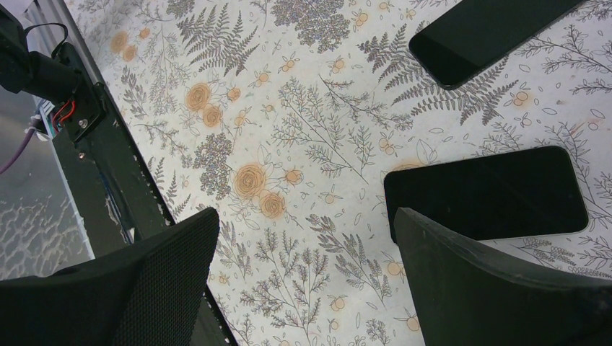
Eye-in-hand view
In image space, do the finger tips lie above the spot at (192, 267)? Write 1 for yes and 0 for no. 1.
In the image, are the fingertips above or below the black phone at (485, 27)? In the image, the fingertips are below the black phone at (485, 27).
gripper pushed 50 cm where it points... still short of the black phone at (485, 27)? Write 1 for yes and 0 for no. 0
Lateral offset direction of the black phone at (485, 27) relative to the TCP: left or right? My answer: right.
